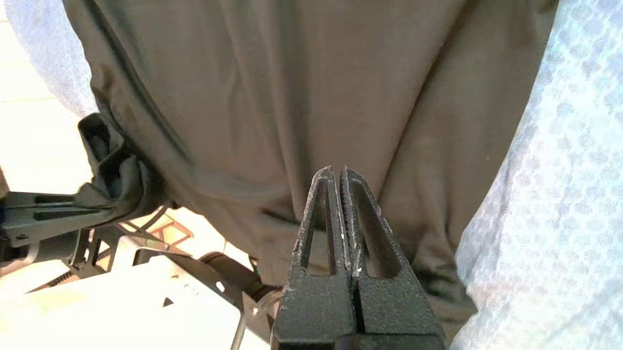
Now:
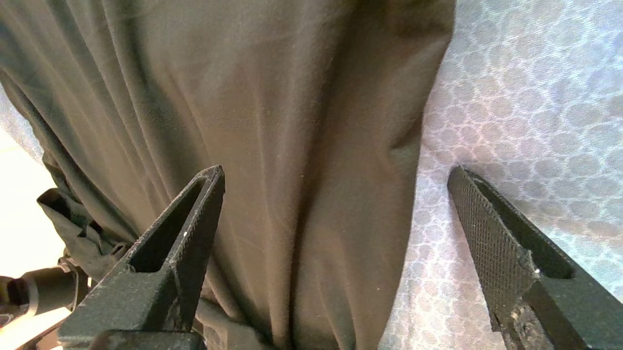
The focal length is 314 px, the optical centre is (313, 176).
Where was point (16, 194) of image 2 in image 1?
[1, 149]
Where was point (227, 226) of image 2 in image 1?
[321, 126]
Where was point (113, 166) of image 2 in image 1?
[184, 81]
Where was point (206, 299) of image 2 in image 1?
[266, 215]
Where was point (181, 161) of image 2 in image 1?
[291, 57]
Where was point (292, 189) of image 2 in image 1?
[422, 69]
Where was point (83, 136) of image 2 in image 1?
[153, 52]
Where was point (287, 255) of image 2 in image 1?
[394, 142]
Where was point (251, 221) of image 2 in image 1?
[355, 116]
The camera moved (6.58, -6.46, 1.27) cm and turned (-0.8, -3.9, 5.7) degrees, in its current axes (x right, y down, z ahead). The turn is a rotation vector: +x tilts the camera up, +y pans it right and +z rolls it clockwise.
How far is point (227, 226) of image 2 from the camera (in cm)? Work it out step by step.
In image 1: (321, 126)
Lens distortion: small
With the camera's turn undone = (321, 126) rotated by (0.8, 3.9, -5.7) degrees = (337, 120)
Disparity in x = 337 - 227 = 110 px
Pixels from centre = 337 - 313 = 24 px
Depth = (focal length * move right - pixels from centre * move ahead) / disparity = (314 * 6.58 - 24 * 1.27) / 110 = (2066.12 - 30.48) / 110 = 2035.64 / 110 = 18.5 cm
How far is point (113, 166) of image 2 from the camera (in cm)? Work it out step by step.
In image 1: (184, 81)
Lens distortion: small
With the camera's turn undone = (184, 81) rotated by (0.8, 3.9, -5.7) degrees = (199, 91)
Disparity in x = 199 - 113 = 86 px
Pixels from centre = 199 - 313 = -114 px
Depth = (focal length * move right - pixels from centre * move ahead) / disparity = (314 * 6.58 - (-114) * 1.27) / 86 = (2066.12 - (-144.78)) / 86 = 2210.9 / 86 = 25.7 cm
